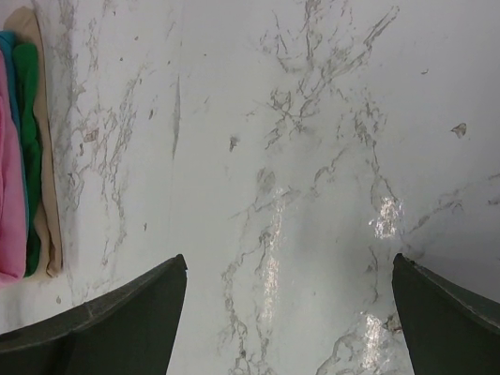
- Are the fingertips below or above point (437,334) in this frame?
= above
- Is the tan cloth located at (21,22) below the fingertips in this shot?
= no
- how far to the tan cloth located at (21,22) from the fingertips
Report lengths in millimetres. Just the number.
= 389
